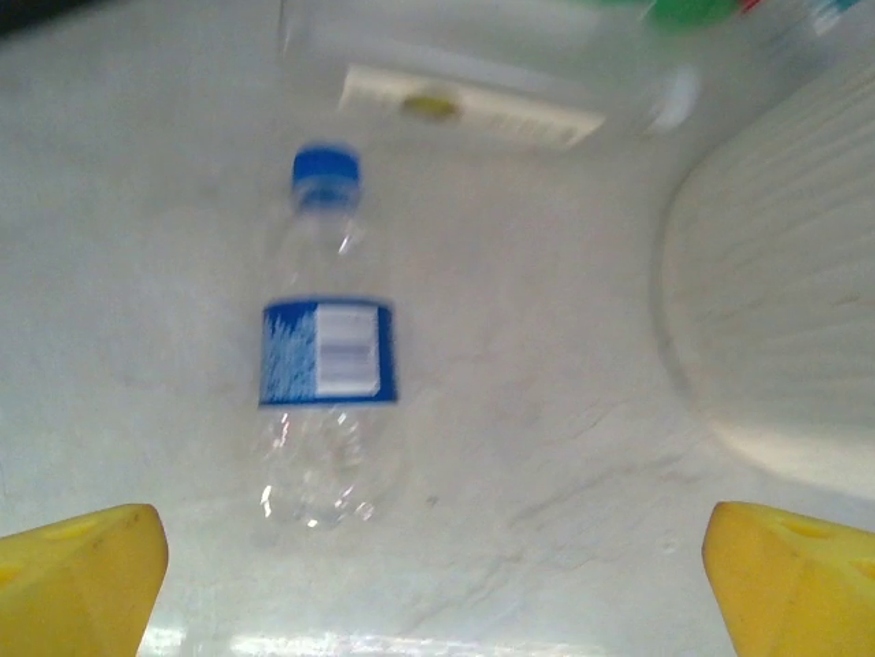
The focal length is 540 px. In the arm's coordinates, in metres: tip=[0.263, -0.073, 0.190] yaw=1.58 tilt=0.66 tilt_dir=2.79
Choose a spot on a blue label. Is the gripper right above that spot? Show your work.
Blue label: at (326, 348)
Spot straight below the gripper: (337, 459)
Error right in the picture ≈ -0.011 m
Error up in the picture ≈ 0.046 m
Picture right, in the arm's axes = (cos(yaw), sin(yaw)) = (cos(1.58), sin(1.58)) = (-0.009, 1.000)
Picture up, in the arm's axes = (-sin(yaw), cos(yaw)) = (-1.000, -0.009)
Move = error right · picture right + error up · picture up = -0.011 · (-0.009, 1.000) + 0.046 · (-1.000, -0.009) = (-0.046, -0.011) m
New position = tip + move = (0.263, -0.073) + (-0.046, -0.011) = (0.217, -0.084) m
Length of the move = √((-0.046)² + (-0.011)²) = 0.047 m
Lined up (within 0.02 m)? 0.047 ≥ 0.02, so no
